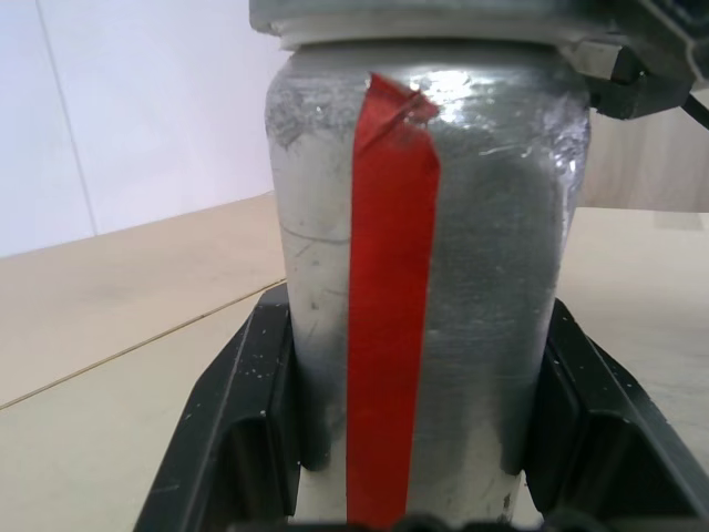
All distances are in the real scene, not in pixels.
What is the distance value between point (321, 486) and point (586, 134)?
0.068m

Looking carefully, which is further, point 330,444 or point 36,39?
point 36,39

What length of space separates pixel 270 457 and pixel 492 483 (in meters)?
0.037

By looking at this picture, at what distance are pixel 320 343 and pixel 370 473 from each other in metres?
0.023

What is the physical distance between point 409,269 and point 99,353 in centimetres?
29.9

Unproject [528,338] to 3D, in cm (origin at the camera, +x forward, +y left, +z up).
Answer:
(6.1, -2.5, -1.0)

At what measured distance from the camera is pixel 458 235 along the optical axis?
55 mm

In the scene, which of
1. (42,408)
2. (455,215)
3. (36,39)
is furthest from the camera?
(36,39)

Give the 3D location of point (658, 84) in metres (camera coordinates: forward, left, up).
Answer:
(0.082, -0.058, 0.035)

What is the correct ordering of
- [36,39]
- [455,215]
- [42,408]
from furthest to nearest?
[36,39]
[42,408]
[455,215]

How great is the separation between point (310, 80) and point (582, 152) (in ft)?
0.123

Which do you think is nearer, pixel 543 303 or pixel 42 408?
pixel 543 303

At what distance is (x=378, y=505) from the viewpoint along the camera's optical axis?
0.070 metres

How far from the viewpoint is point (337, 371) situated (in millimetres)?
63

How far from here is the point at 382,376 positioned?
6.1cm

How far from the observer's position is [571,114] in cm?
5.7

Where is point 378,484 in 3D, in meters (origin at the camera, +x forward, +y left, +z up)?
(0.068, -0.004, -0.034)

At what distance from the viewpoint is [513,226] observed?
0.055 meters

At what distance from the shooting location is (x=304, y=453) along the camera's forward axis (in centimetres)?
7.5

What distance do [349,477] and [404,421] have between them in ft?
0.048

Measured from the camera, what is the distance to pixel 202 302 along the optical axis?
0.360m

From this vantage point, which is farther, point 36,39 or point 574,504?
point 36,39

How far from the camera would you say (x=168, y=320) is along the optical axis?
329 millimetres
